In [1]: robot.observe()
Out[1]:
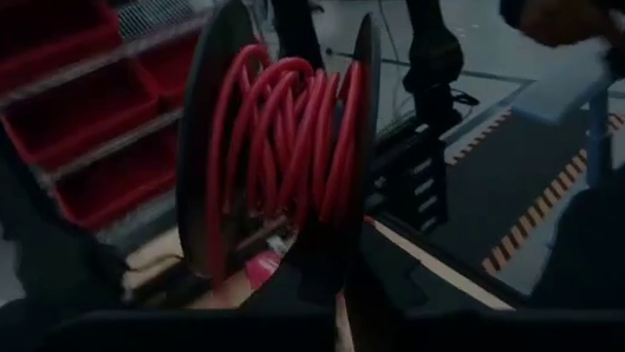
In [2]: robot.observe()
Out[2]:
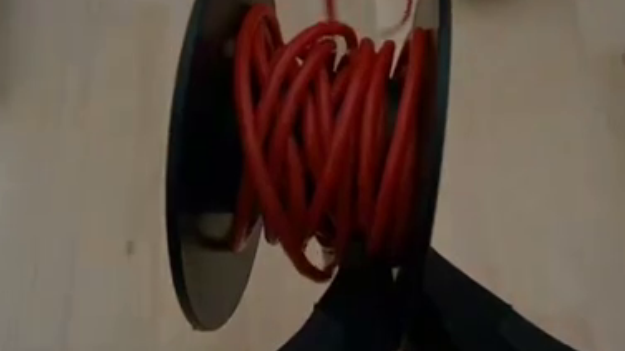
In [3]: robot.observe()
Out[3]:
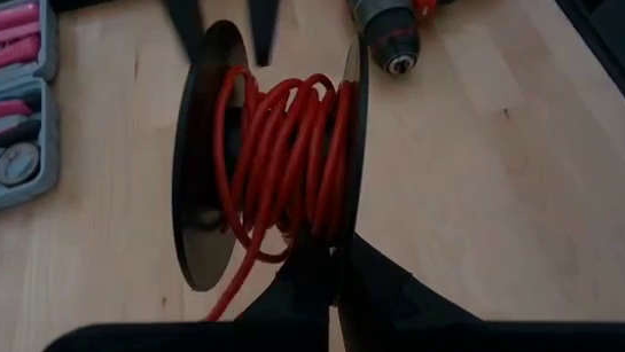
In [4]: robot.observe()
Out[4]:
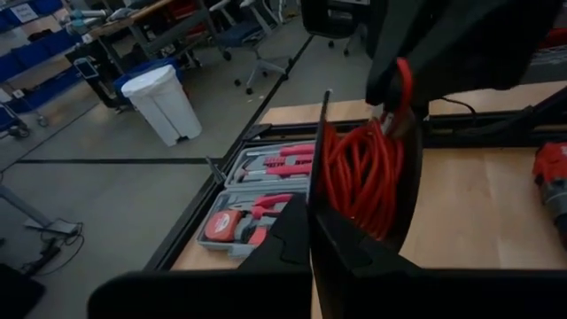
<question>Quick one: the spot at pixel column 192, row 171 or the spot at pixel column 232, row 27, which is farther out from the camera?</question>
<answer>the spot at pixel column 232, row 27</answer>
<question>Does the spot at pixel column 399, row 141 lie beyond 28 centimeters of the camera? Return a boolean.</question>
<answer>false</answer>
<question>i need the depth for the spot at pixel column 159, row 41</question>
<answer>about 315.4 centimeters</answer>
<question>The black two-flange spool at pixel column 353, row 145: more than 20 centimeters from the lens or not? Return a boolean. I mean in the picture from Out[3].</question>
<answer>false</answer>
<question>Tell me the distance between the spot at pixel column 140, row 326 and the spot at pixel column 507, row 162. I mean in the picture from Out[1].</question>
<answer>about 201.0 centimeters</answer>
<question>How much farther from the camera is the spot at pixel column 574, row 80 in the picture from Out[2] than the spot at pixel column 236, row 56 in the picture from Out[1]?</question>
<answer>20.2 centimeters</answer>
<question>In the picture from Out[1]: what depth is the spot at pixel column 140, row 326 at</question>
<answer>about 3.6 centimeters</answer>
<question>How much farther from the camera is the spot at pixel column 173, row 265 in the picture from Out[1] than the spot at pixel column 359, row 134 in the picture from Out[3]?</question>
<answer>46.4 centimeters</answer>
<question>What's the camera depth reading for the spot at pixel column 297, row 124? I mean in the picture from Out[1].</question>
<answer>about 10.2 centimeters</answer>
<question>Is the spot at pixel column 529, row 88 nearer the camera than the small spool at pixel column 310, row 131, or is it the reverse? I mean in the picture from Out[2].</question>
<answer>the small spool at pixel column 310, row 131</answer>
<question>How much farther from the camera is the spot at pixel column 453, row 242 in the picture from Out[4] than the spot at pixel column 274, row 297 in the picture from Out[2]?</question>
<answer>9.5 centimeters</answer>
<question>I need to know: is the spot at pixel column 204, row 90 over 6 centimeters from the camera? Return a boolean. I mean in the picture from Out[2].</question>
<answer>true</answer>
